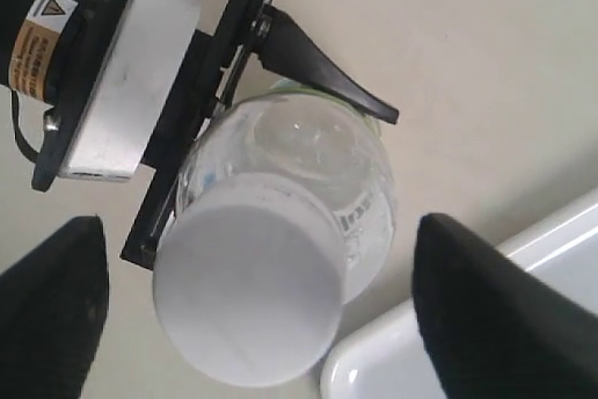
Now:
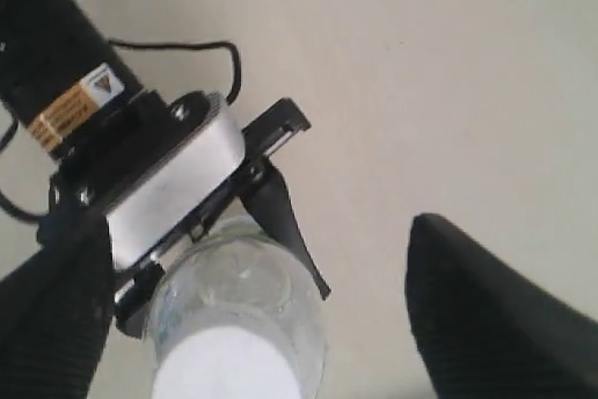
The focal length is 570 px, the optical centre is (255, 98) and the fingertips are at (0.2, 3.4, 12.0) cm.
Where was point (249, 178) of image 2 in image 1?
[254, 32]
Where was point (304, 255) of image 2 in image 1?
[350, 87]
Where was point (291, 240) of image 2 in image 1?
[326, 78]
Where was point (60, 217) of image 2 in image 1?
[44, 153]
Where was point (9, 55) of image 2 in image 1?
out of view
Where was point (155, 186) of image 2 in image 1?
[114, 80]
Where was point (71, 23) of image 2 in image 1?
out of view
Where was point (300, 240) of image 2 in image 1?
[339, 73]
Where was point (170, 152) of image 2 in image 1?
[114, 40]
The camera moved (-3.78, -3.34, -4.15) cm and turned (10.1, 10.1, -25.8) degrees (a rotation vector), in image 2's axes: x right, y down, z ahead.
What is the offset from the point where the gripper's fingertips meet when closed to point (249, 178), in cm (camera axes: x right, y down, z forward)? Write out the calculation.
In image 1: (254, 32)
Lens distortion: small
Corrected for the turn = (254, 32) rotated by (-10.1, -10.1, 25.8) degrees = (163, 113)
Parallax in x = 163 - 249 = -86 px
Pixels from centre = 163 - 255 = -92 px
Depth = (focal length × move right - pixels from centre × move ahead) / parallax = (570 × (-3.78) - (-92) × (-4.15)) / (-86) = (-2154.6 - 381.8) / (-86) = -2536.4 / (-86) = 29.5 cm
Right of the camera = (x - centre x) × depth / focal length = (249 - 255) × 29.5 / 570 = -0.3 cm
Down from the camera = (y - centre y) × depth / focal length = (178 - 98) × 29.5 / 570 = 4.1 cm
From the fingertips = (right, down, depth) - fingertips = (-0.3, 4.1, 29.5) - (0.2, 3.4, 12.0) = (-0.5, 0.7, 17.5) cm
Is that point where the fingertips would close? no
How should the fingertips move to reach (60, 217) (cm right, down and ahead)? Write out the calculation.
In image 1: (44, 153)
Lens distortion: small
Corrected for the turn = (44, 153) rotated by (-10.1, -10.1, 25.8) degrees = (-109, 130)
Parallax in x = -109 - 60 = -169 px
Pixels from centre = -109 - 255 = -364 px
Depth = (focal length × move right - pixels from centre × move ahead) / parallax = (570 × (-3.78) - (-364) × (-4.15)) / (-169) = (-2154.6 - 1510.6) / (-169) = -3665.2 / (-169) = 21.7 cm
Right of the camera = (x - centre x) × depth / focal length = (60 - 255) × 21.7 / 570 = -7.4 cm
Down from the camera = (y - centre y) × depth / focal length = (217 - 98) × 21.7 / 570 = 4.5 cm
From the fingertips = (right, down, depth) - fingertips = (-7.4, 4.5, 21.7) - (0.2, 3.4, 12.0) = (-7.6, 1.1, 9.7) cm
Is that point where the fingertips would close? no
